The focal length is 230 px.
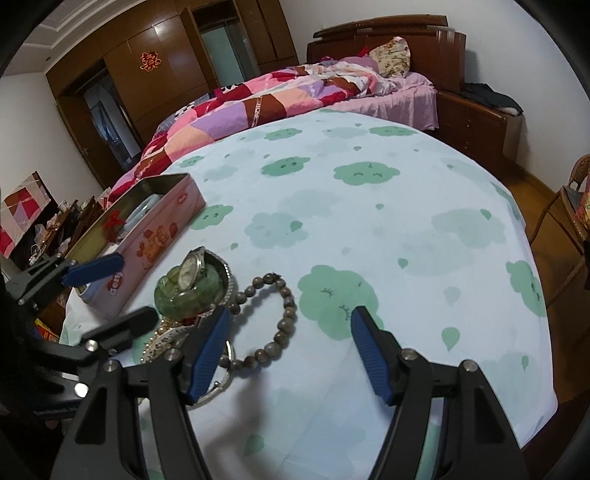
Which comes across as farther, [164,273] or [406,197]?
[164,273]

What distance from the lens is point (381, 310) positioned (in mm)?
122

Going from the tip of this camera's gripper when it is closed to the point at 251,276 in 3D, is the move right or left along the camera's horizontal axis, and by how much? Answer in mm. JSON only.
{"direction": "left", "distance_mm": 29}

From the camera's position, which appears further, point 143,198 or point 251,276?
point 143,198

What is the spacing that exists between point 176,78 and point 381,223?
3.417 metres

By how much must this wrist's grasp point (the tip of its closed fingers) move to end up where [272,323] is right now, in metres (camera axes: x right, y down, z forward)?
(-0.011, 0.009, 0.011)

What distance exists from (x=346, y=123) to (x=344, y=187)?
0.181 metres

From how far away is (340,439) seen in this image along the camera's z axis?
77 millimetres

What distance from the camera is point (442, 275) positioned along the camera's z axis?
120 mm

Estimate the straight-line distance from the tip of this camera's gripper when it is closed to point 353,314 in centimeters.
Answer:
3.8

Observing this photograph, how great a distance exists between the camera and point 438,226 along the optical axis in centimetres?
14.5

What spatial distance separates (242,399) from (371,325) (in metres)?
0.083

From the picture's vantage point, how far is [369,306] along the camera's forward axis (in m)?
0.127

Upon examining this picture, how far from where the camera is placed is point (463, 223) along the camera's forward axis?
0.137m

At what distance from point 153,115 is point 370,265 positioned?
3.448 m

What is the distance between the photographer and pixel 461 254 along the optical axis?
123 millimetres

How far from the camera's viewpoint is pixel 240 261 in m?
0.187

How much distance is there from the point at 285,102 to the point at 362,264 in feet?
3.336

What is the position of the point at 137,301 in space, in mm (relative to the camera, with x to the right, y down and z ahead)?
(-152, 50, 188)

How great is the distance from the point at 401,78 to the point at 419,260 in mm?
1542

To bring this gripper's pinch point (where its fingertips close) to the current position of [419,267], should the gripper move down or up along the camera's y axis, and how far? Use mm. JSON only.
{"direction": "up", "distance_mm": 26}

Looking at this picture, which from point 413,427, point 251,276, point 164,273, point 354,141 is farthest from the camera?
point 354,141

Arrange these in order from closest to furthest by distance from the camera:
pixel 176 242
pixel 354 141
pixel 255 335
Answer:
pixel 255 335, pixel 176 242, pixel 354 141

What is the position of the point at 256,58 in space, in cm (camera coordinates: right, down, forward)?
(-44.2, -269.4, 227.0)

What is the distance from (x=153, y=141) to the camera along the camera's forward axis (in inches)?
48.94

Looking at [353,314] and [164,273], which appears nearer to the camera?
[353,314]

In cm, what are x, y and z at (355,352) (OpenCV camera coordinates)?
(3.7, 5.4, 11.0)
